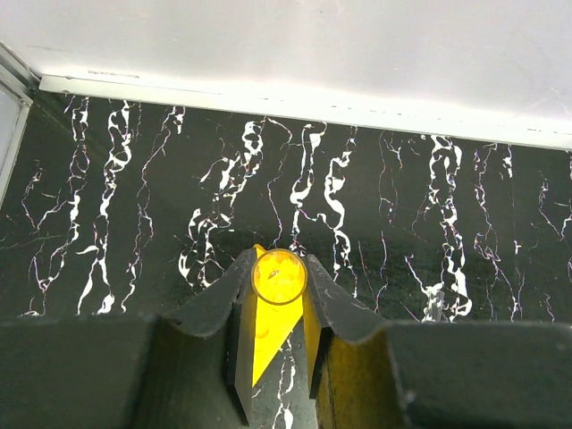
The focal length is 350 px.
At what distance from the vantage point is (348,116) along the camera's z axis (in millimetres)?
436

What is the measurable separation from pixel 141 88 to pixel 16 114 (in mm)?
153

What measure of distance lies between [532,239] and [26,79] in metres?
0.65

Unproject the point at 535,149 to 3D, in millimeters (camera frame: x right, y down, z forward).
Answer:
(314, -86, 436)

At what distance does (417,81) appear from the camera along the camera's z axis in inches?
15.29

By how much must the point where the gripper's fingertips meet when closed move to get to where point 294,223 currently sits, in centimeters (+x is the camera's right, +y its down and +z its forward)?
(1.0, -1.2, 25.2)

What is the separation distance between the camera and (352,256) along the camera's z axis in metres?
0.40

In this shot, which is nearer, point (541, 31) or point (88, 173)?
point (541, 31)

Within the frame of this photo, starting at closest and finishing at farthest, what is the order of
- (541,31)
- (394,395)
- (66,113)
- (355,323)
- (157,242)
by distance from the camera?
(394,395), (355,323), (541,31), (157,242), (66,113)

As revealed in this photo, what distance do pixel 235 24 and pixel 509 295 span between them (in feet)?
1.35

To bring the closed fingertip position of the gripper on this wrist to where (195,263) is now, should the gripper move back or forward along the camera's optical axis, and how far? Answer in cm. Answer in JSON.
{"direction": "forward", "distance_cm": 23.7}

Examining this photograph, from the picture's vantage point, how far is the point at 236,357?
0.07 m

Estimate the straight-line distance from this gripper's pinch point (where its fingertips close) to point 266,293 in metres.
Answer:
0.03

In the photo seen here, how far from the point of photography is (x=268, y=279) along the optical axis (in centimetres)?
12.7

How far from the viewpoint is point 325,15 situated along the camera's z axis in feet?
1.03

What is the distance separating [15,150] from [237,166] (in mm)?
263

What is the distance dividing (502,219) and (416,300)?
14.7 centimetres

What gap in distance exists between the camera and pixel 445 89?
15.64 inches

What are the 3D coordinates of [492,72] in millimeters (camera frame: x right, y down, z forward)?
(216, -152, 362)

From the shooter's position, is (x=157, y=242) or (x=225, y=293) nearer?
(x=225, y=293)

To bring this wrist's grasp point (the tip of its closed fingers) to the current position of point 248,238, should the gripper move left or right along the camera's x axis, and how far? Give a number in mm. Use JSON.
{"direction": "left", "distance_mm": 42}

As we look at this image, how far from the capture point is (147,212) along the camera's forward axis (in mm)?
397

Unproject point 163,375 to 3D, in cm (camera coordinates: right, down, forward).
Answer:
(-1.3, 1.6, 3.6)

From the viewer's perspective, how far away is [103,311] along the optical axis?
0.37 metres

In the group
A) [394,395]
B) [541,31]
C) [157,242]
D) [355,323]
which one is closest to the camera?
[394,395]

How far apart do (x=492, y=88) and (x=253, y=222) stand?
30.8cm
